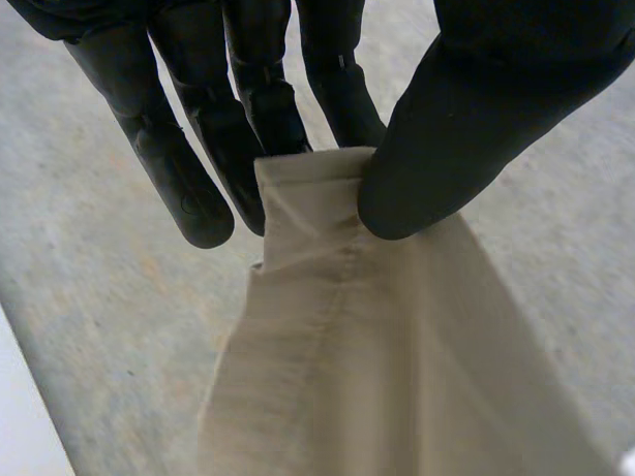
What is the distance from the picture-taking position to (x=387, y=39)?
2.365 ft

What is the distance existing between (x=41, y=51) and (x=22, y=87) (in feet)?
0.253

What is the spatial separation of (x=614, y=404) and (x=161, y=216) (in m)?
0.726

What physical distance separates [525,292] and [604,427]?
207mm

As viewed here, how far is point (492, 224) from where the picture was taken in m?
0.635

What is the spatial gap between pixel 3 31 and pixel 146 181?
415 millimetres

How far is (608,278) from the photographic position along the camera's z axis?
2.005 ft

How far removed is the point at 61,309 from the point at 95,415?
17.0 centimetres

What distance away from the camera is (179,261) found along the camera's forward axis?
63.3 centimetres

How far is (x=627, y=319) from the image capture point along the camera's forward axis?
1.956ft

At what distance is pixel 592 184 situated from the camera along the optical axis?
0.647m

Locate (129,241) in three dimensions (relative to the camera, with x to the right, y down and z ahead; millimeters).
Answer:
(-299, 5, 642)

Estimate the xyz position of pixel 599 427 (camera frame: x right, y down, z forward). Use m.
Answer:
(0.393, 0.265, 0.562)

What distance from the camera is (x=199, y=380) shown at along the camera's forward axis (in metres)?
0.591

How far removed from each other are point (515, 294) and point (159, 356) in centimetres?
54.0

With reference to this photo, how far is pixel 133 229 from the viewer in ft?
2.122

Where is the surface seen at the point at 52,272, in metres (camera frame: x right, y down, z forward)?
(-0.419, 0.054, 0.633)

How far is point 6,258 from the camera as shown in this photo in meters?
0.639

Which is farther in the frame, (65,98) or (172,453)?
(65,98)
